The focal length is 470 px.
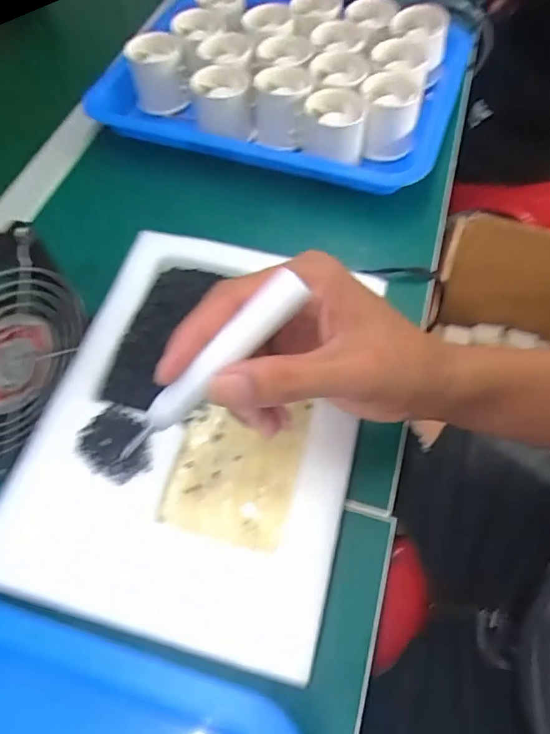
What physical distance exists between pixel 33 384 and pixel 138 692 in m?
0.177

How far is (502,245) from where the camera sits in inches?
34.04

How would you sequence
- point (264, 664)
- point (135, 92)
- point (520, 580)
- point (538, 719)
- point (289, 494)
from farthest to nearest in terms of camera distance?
point (135, 92)
point (520, 580)
point (538, 719)
point (289, 494)
point (264, 664)

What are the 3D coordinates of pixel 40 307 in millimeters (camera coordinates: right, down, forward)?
(-137, -35, 274)

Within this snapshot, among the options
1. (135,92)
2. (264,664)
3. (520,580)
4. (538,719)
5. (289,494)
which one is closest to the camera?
(264,664)

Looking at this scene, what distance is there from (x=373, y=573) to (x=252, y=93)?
38.9cm

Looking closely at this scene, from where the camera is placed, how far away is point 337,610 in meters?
0.254

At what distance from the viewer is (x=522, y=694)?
0.355 metres

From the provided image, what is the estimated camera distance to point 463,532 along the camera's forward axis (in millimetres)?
464

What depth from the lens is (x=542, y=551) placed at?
413mm

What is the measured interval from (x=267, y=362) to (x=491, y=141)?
809mm

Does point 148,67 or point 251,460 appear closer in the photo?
point 251,460

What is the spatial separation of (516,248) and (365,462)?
75.7cm

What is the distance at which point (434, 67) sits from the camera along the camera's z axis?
472 millimetres

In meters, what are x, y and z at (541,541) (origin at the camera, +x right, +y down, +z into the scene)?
(0.239, 0.156, 0.419)

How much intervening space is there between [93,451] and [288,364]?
0.140 m

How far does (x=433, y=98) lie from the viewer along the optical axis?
1.556 ft

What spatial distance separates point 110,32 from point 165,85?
0.521 metres

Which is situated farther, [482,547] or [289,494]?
[482,547]

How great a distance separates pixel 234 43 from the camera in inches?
17.06

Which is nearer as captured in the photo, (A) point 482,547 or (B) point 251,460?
(B) point 251,460

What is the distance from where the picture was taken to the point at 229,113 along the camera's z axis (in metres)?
0.432

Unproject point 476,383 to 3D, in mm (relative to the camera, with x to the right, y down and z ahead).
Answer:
(104, 9, 242)
